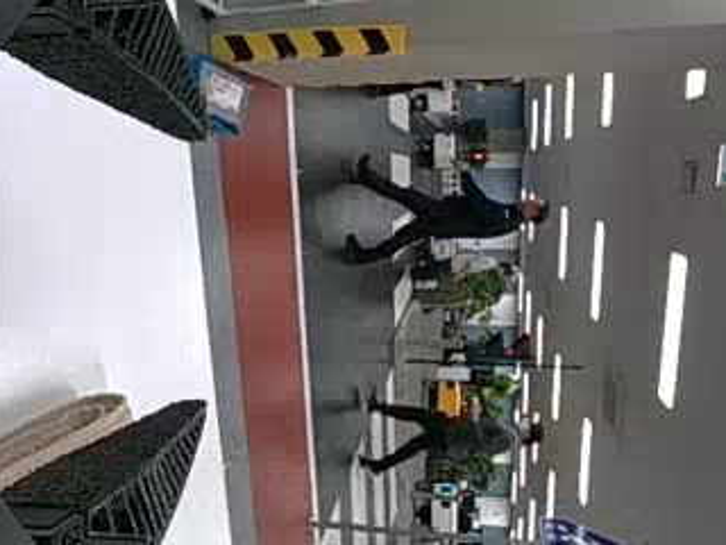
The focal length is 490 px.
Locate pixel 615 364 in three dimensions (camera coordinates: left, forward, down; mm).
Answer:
(-2896, 5383, 1052)

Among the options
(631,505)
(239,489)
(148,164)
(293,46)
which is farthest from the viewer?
(631,505)

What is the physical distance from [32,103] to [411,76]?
7.827 feet

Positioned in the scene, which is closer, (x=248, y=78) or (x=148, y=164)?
(x=148, y=164)

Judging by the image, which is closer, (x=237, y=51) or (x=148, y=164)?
(x=148, y=164)

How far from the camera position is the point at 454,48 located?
194.5cm

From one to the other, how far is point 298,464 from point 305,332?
900 millimetres

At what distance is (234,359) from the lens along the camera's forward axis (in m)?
2.560

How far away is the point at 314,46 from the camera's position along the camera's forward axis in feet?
6.571

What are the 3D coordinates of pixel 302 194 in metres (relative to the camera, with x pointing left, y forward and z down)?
(0.401, 3.401, -0.535)

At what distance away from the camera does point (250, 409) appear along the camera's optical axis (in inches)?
108.74

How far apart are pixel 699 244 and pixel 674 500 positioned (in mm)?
2068

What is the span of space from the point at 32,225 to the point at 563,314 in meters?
8.805

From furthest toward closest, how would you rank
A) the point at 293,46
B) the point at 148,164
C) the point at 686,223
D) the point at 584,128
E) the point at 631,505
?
the point at 584,128, the point at 631,505, the point at 686,223, the point at 293,46, the point at 148,164

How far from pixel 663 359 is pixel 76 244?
4.553 meters

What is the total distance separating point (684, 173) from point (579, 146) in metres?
4.044

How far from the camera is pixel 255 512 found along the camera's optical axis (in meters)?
2.819

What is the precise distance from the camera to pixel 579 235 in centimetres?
724.9

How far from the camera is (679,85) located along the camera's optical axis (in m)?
3.706

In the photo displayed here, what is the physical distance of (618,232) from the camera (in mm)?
5306

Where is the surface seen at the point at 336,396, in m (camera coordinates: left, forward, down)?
(0.214, 4.266, 1.063)

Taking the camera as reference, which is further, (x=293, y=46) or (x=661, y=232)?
(x=661, y=232)

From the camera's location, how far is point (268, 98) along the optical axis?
278.7cm
